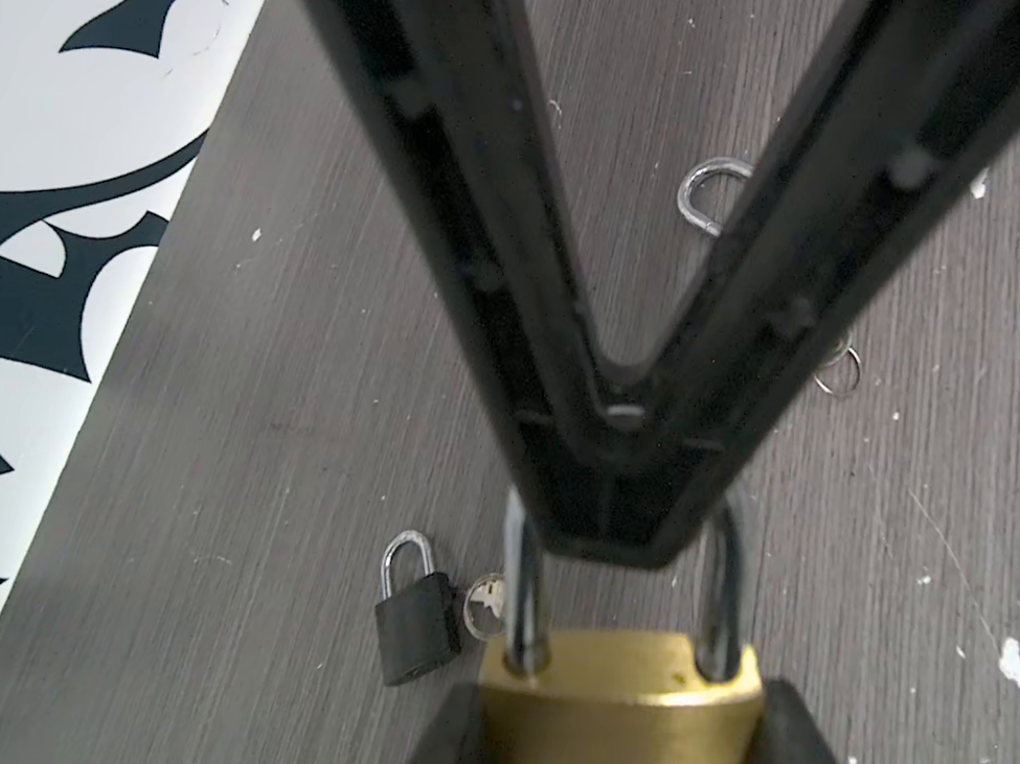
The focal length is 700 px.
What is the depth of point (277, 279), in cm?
40.3
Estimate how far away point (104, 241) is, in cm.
49.3
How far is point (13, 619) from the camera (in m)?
0.407
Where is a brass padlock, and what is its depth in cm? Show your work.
Location: (620, 714)
Edges: (482, 668), (761, 681)
Apparent size = √((761 - 482)² + (681 - 668)²) = 279 px
Physical size ≈ 3.5 cm
Distance from the camera = focal length · physical size / apparent size = 700 · 3.5 / 279 = 8.8 cm
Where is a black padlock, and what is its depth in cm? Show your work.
Location: (417, 609)
Edges: (406, 531), (423, 674)
Apparent size = √((423 - 406)² + (674 - 531)²) = 144 px
Physical size ≈ 5.6 cm
Distance from the camera = focal length · physical size / apparent size = 700 · 5.6 / 144 = 27.2 cm
